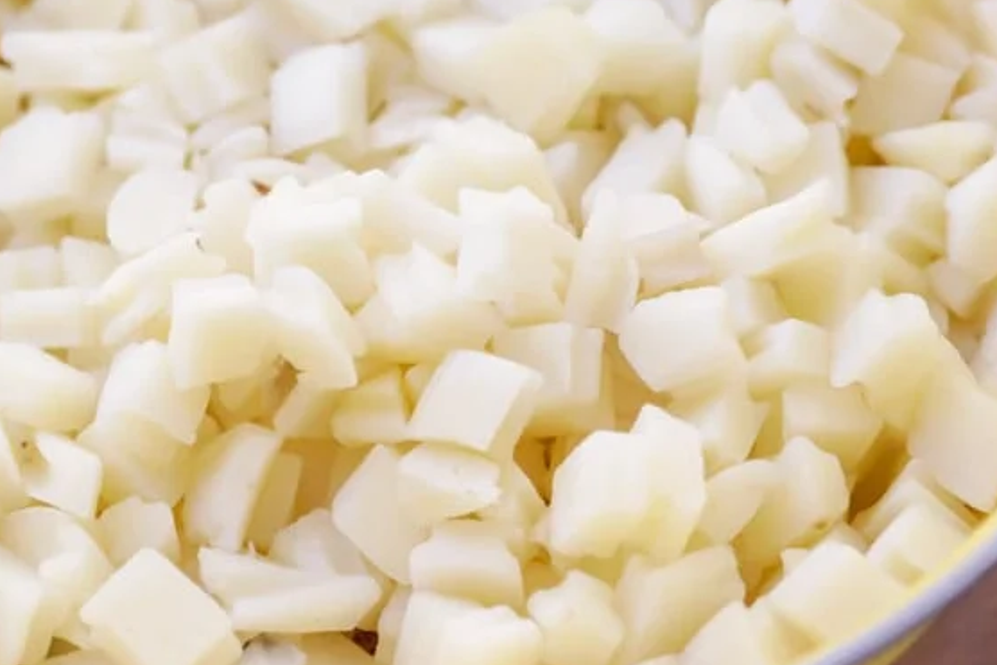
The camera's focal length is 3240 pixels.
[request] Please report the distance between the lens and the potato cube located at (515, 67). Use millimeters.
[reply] around 467 mm
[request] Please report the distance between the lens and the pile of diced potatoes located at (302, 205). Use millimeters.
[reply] around 446 mm
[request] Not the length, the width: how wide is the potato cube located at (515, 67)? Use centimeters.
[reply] around 1.5 cm
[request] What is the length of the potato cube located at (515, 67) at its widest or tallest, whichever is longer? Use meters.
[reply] around 0.026 m
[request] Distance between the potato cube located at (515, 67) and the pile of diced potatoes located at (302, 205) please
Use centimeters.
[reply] around 4.2 cm
